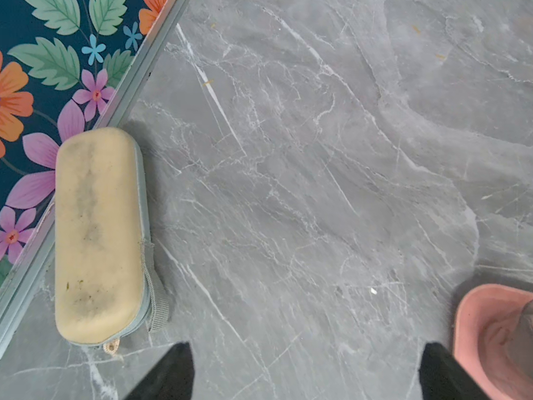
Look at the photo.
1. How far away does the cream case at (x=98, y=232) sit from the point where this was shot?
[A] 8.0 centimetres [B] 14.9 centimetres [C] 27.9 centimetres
C
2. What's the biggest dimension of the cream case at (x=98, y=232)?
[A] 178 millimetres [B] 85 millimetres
A
